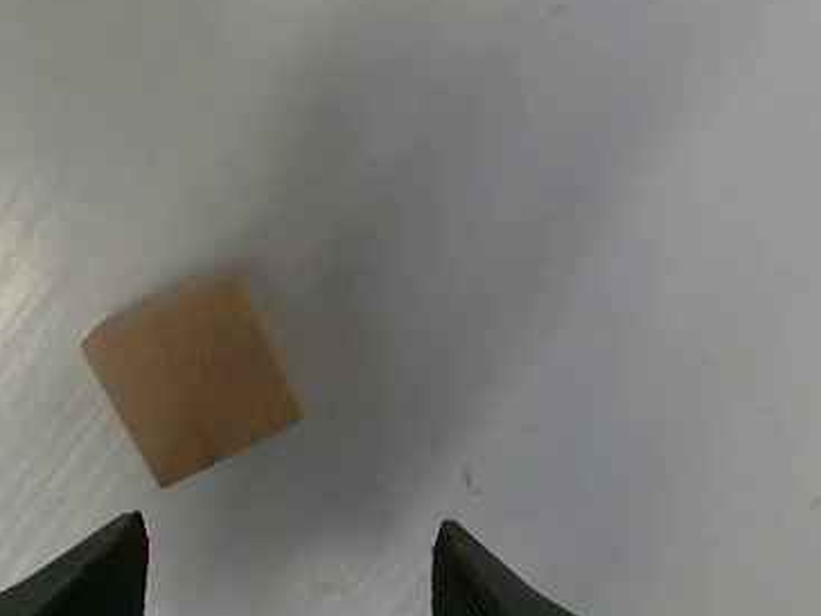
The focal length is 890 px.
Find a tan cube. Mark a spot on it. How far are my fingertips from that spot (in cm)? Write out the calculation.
Where the fingertips would meet: at (284, 530), depth ≈ 14.9 cm
Tan cube: at (190, 368), depth ≈ 15.4 cm
Ahead = object depth - fingertip depth = 15.4 - 14.9 = 0.5 cm
Right of the fingertips ≈ -1.6 cm
Down from the fingertips ≈ -2.7 cm
Total distance = √(ahead² + right² + down²) = √(0.5² + (-1.6)² + (-2.7)²) = 3.2 cm
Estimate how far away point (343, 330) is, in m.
0.19
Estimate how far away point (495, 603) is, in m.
0.10
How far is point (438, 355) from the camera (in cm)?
19.0
